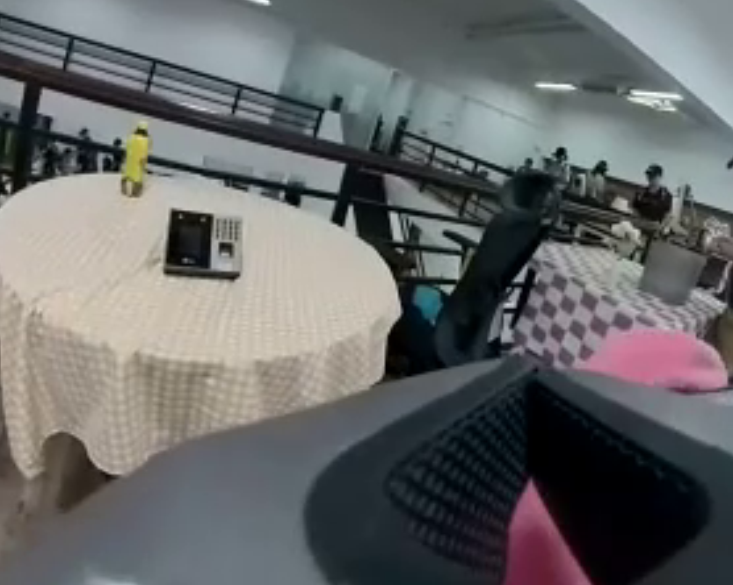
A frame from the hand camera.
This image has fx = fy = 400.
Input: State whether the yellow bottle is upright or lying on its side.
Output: Upright
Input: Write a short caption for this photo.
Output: Cloth-covered tables beside a railing indoors
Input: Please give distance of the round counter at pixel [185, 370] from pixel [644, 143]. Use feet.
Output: Estimated: 25.7 feet.
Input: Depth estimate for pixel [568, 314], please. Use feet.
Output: Somewhere near 5.5 feet.
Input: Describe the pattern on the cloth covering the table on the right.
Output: It has a checkered pattern of purplish-grey and white squares.
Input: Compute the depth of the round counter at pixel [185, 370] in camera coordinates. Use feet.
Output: Its depth is about 2.3 feet.
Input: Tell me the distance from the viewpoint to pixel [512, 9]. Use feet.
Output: Pixel [512, 9] sits about 17.1 feet away.
